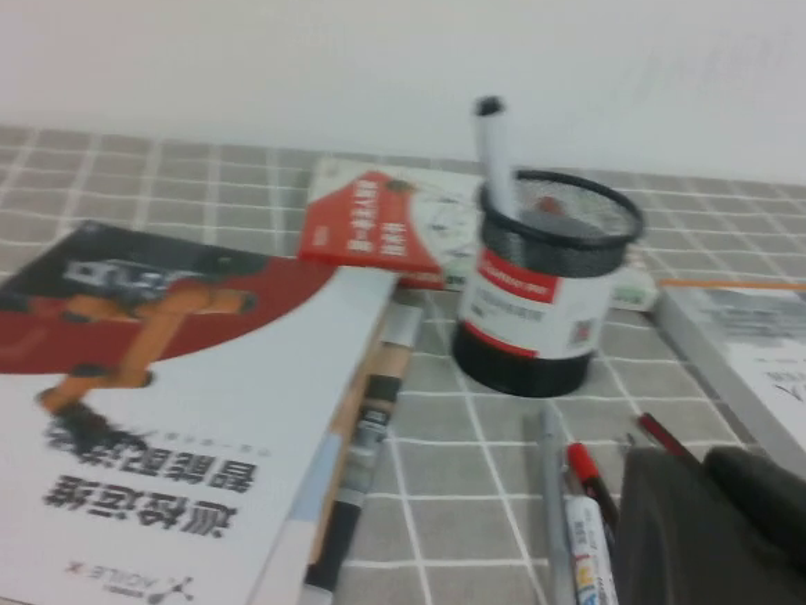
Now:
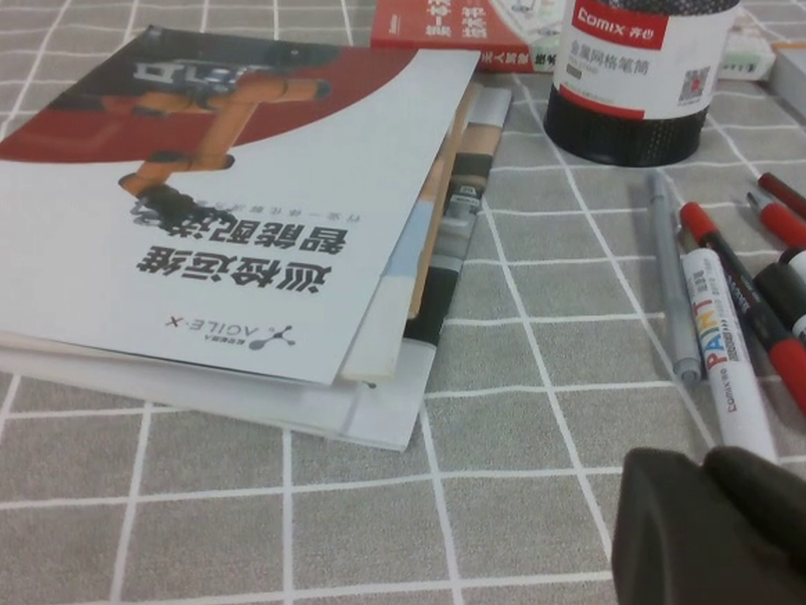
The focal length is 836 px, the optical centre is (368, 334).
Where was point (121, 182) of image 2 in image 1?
[38, 397]
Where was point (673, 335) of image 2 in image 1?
[555, 589]
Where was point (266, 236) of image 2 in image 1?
[176, 468]
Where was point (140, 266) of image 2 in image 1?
[46, 498]
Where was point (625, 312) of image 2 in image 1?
[513, 557]
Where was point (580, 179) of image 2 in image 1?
[479, 407]
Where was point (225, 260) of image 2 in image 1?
[132, 495]
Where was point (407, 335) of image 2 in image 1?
[307, 582]
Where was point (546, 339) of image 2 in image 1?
[438, 586]
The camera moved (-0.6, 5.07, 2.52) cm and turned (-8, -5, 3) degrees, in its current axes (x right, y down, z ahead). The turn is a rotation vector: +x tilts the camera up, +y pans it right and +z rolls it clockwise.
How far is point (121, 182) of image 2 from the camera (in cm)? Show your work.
Same point in image 1: (38, 397)
Lens distortion: small
Without the rotation = (38, 397) rotated by (8, 5, -3) degrees = (121, 295)
Parallax in y = 295 - 182 = 113 px
Pixels from centre = 295 - 334 = -39 px
Depth = (focal length * move down - pixels from centre * move ahead) / parallax = (836 * 5.07 - (-39) * 2.52) / 113 = (4238.52 - (-98.28)) / 113 = 4336.8 / 113 = 38.4 cm
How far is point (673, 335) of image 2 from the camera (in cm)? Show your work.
Same point in image 1: (555, 589)
Lens distortion: small
Without the rotation = (555, 589) rotated by (8, 5, -3) degrees = (636, 459)
Parallax in y = 459 - 335 = 124 px
Pixels from centre = 459 - 334 = 125 px
Depth = (focal length * move down - pixels from centre * move ahead) / parallax = (836 * 5.07 - 125 * 2.52) / 124 = (4238.52 - 315) / 124 = 3923.52 / 124 = 31.6 cm
